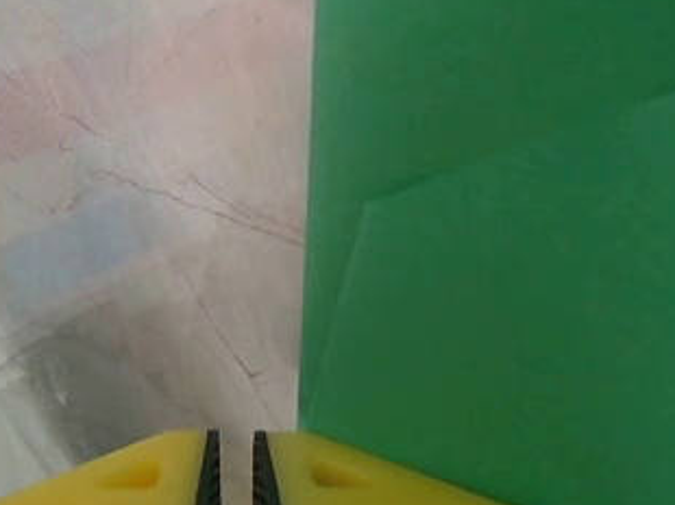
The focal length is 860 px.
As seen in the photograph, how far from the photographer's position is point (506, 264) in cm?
6.6

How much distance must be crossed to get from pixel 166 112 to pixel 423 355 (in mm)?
46

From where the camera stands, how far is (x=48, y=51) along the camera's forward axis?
12.2 centimetres

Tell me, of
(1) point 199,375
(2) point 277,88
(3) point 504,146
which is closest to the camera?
(3) point 504,146

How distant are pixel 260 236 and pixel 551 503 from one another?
0.137 ft

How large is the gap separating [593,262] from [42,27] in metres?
0.092

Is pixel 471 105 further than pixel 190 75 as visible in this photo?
No

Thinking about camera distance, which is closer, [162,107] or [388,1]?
[388,1]

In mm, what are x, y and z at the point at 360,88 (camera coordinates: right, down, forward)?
(2, -14, 71)

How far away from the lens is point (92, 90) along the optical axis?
0.116 m

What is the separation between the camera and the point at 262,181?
9.3cm

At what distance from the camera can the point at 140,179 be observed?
0.116 m

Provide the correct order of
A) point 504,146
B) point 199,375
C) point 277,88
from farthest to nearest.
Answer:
point 199,375, point 277,88, point 504,146

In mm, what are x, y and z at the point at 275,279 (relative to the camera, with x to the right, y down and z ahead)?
(-7, 3, 99)

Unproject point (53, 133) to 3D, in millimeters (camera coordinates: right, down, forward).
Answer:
(-46, -19, 133)

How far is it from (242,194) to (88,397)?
3.61 inches

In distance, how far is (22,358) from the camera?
20.2 centimetres

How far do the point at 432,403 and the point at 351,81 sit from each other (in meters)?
0.029

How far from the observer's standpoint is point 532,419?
0.070 metres

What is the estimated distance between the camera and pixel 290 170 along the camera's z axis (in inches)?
3.46

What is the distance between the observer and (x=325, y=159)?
0.078 m

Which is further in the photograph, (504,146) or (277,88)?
(277,88)

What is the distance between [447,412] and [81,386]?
0.377 ft
